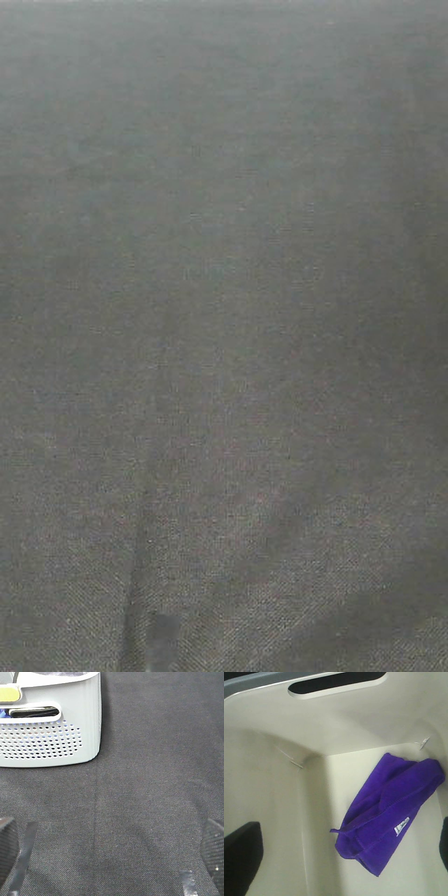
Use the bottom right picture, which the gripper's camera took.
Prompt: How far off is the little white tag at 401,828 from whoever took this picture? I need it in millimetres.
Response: 354 mm, roughly.

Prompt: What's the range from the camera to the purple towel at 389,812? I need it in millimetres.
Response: Depth: 346 mm.

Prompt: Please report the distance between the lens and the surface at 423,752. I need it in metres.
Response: Roughly 0.375 m.

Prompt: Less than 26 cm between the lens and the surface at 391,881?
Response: no

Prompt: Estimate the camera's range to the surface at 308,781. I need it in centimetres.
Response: I'd say 39.0 cm.

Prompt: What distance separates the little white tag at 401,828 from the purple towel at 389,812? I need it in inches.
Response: Approximately 1.1 in.

